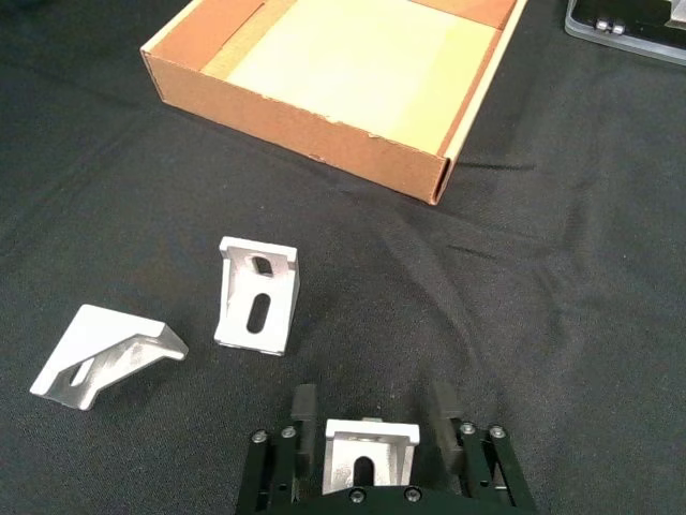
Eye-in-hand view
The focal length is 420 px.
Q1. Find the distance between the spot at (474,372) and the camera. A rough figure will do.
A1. about 212 mm

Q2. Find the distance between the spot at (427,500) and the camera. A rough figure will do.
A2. about 103 mm

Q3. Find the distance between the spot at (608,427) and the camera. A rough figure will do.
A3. about 203 mm

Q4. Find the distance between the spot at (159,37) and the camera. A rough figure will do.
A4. about 260 mm

